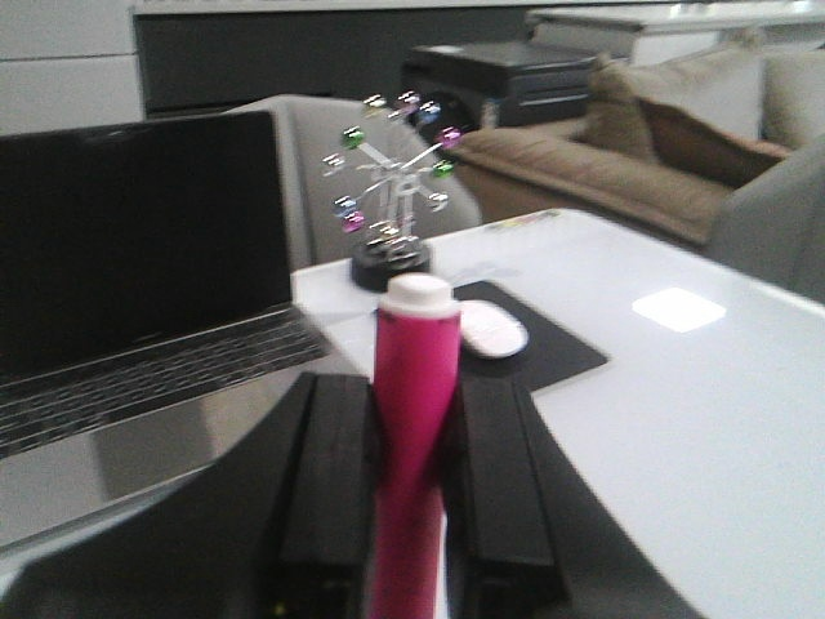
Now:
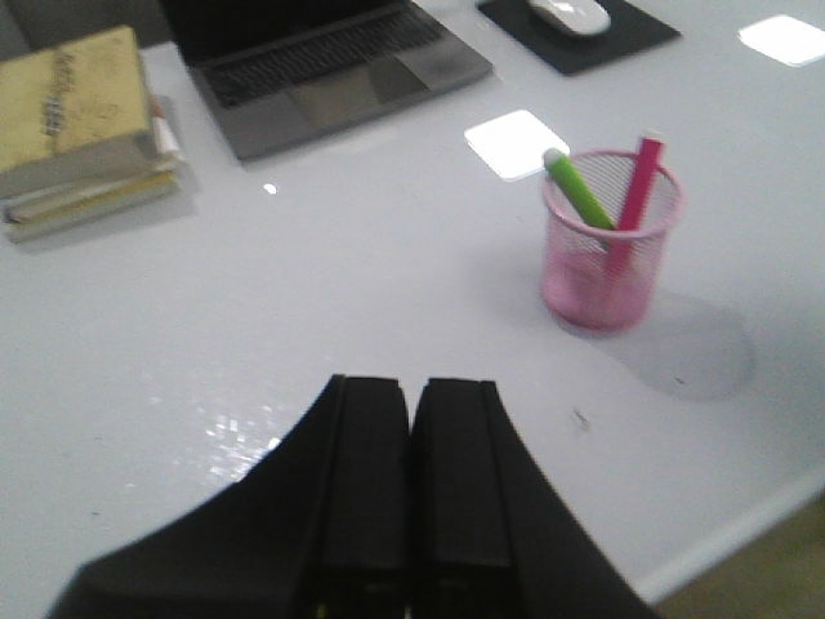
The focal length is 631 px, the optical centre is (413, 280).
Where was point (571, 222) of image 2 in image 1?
out of view
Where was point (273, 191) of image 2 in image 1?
out of view
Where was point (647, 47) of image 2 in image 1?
[574, 375]
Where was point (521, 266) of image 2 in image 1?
out of view
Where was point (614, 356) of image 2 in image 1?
out of view
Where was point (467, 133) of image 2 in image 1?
hidden
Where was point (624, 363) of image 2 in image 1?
out of view
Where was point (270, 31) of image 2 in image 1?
[100, 342]
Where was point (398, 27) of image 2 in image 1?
[276, 339]
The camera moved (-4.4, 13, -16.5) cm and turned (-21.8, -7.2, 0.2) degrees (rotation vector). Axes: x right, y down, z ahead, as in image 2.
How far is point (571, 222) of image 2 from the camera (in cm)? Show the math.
In image 1: out of view, so can't triangulate
Depth ≈ 39.8 cm
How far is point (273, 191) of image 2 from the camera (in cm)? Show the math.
In image 1: out of view, so can't triangulate
Depth ≈ 60.5 cm
